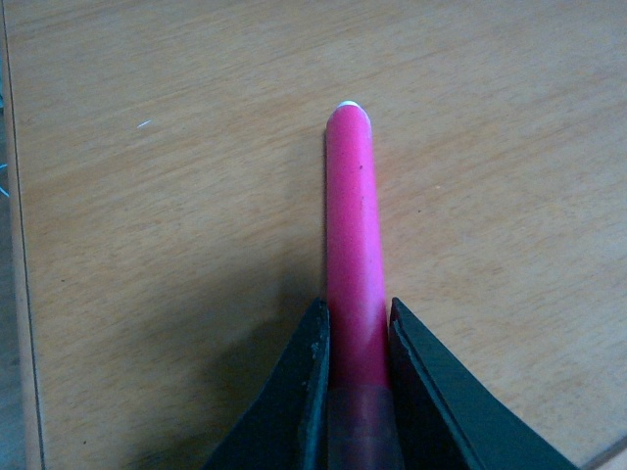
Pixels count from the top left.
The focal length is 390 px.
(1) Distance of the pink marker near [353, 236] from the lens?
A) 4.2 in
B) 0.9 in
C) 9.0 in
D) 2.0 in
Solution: A
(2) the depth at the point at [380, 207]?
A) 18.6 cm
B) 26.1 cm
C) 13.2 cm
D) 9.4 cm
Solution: C
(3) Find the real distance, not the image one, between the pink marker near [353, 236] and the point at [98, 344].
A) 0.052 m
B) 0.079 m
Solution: B
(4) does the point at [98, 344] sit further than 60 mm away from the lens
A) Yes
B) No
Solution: A
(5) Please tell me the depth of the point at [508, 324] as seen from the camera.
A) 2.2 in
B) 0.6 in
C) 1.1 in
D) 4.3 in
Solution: D
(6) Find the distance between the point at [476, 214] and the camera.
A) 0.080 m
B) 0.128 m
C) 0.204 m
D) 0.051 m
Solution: B
